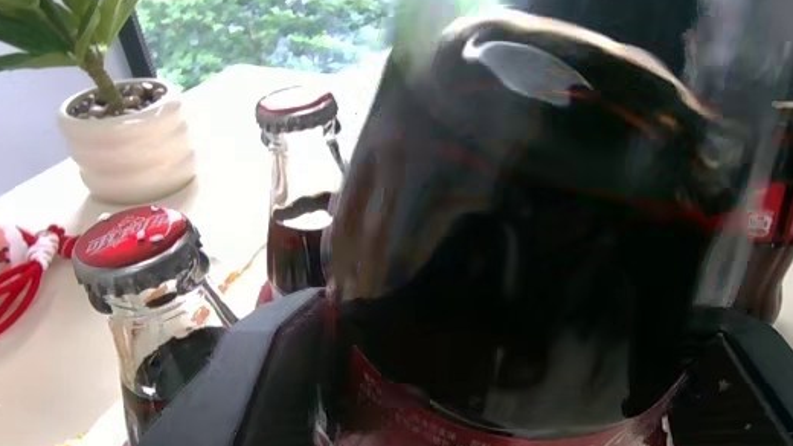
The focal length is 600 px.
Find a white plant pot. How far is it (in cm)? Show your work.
Location: (136, 158)
Endpoints: (72, 156), (186, 127)
Size in the image = sqrt((186 - 72)**2 + (156 - 127)**2) = 118 px
Physical size ~ 9.6 cm
Distance from the camera = focal length * physical size / size in the image = 600 * 9.6 / 118 = 48.8 cm
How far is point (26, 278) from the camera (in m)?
0.406
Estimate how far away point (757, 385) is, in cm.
7.0
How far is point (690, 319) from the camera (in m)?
0.075
